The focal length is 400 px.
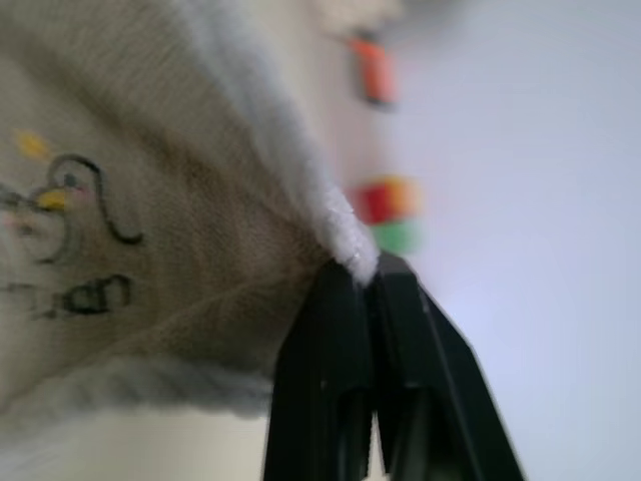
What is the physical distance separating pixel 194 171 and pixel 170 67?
1.04 inches

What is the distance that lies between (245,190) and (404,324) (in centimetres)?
4.6

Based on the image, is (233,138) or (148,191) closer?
(233,138)

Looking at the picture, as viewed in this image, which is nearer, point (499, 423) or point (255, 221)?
point (499, 423)

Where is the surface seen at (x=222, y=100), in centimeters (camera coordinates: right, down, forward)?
(-1.8, -2.7, 7.6)

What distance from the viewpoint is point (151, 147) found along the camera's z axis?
0.102 meters

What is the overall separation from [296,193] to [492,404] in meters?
0.051

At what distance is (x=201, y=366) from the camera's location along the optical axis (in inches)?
3.51

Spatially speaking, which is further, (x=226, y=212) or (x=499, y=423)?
(x=226, y=212)

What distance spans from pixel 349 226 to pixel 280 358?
27mm

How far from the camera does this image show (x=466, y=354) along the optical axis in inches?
2.68

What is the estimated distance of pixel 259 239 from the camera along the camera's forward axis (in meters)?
0.091

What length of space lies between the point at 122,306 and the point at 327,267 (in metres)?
0.070

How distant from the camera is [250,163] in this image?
0.082 m

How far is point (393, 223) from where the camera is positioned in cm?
44.5

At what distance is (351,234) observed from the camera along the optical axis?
0.074 meters

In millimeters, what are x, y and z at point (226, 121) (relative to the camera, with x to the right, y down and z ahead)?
(-18, -24, 79)

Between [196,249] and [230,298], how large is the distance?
2.0 cm

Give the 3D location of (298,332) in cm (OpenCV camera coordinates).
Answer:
(-0.3, 1.5, 6.5)

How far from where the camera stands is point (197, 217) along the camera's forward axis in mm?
102

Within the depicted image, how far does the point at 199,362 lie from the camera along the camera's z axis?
0.089 m
